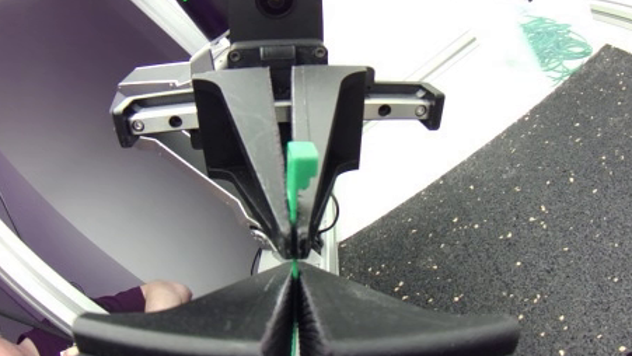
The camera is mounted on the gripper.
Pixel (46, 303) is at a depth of 16.1 centimetres.
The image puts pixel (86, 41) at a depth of 171.8 centimetres.
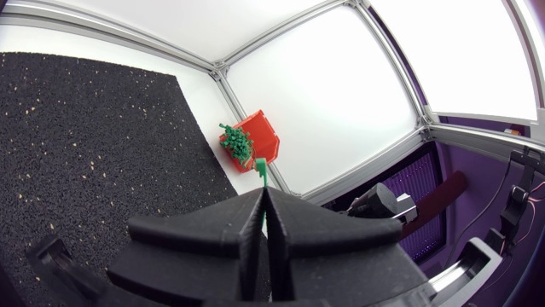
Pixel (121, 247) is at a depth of 15.5 centimetres.
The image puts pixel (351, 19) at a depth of 67.2 centimetres.
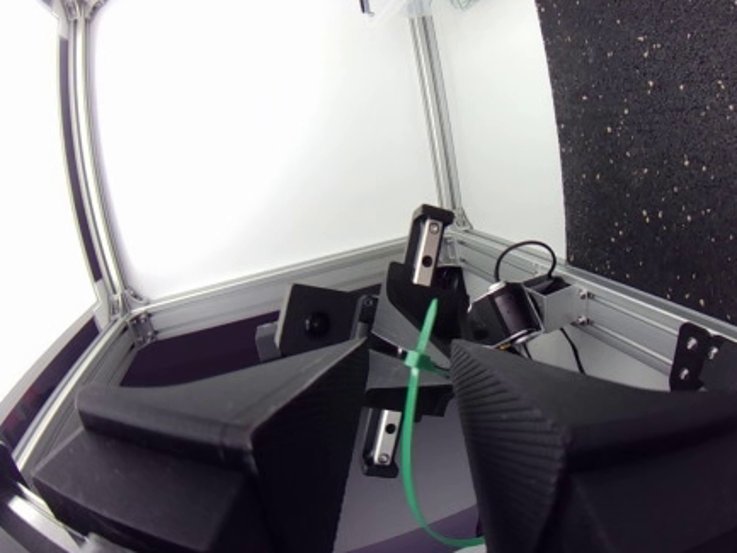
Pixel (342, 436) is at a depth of 8.2 centimetres.
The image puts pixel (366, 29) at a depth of 70.5 centimetres.
